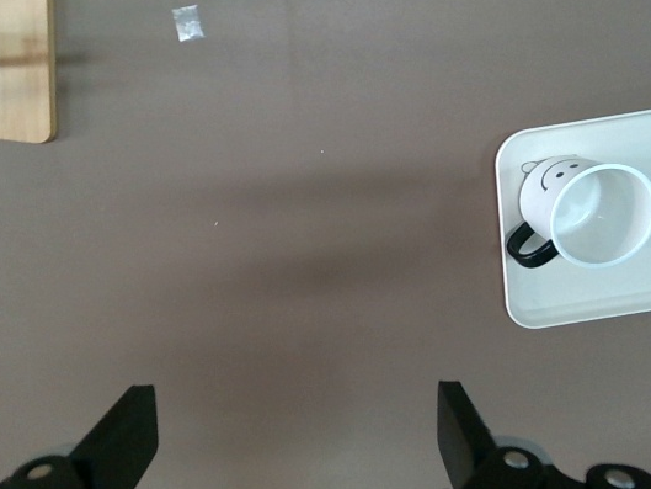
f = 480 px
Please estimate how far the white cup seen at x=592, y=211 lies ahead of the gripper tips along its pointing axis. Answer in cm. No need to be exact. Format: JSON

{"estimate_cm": 33}

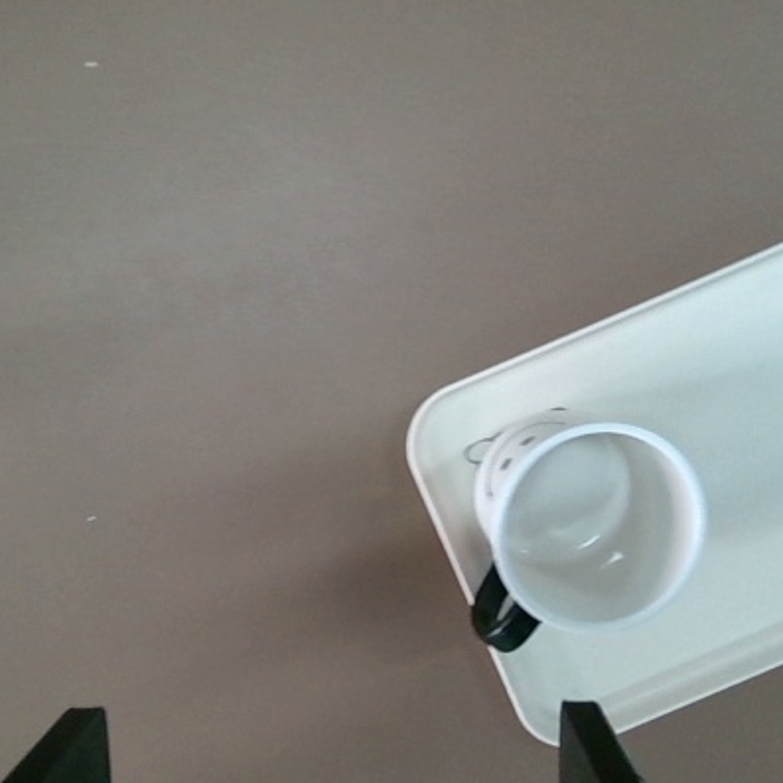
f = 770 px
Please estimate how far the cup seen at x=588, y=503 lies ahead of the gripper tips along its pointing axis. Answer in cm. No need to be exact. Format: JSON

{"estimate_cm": 25}

